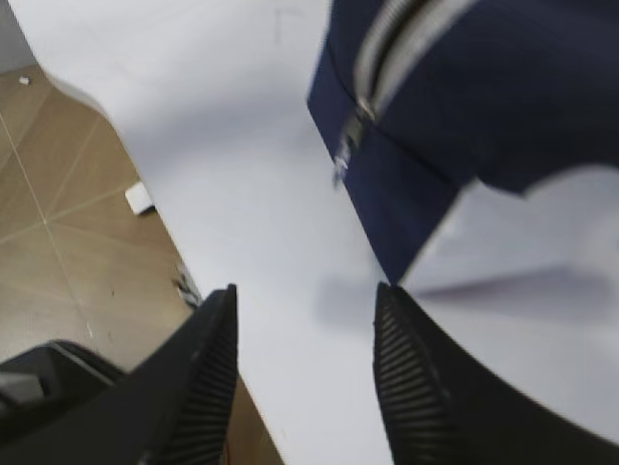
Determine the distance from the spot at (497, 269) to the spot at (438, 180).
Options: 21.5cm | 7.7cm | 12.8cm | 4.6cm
12.8cm

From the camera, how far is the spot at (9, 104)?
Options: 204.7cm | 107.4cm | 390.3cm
107.4cm

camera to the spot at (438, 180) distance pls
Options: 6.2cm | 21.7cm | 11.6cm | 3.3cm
21.7cm

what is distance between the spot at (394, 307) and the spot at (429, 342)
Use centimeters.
1.5cm

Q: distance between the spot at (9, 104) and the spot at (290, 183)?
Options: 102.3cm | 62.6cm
102.3cm

